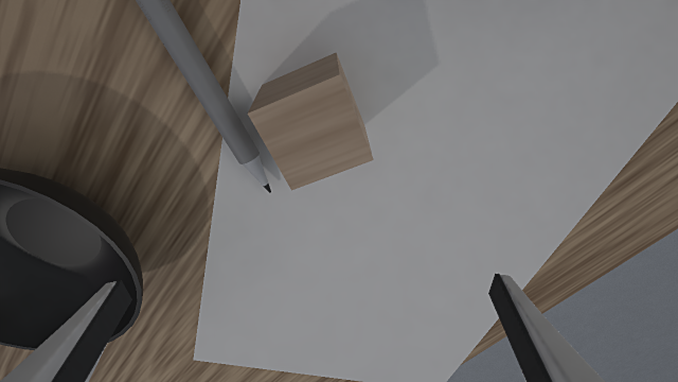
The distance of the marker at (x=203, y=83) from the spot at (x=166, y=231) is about twelve centimetres.
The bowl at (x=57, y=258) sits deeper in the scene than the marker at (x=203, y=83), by seven centimetres.
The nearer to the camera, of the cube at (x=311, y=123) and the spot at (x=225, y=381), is the cube at (x=311, y=123).
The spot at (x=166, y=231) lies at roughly twenty-six centimetres from the camera.
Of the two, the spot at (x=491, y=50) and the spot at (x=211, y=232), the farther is the spot at (x=211, y=232).
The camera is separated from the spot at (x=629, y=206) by twenty-six centimetres.
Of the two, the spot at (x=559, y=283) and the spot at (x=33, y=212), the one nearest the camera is the spot at (x=33, y=212).
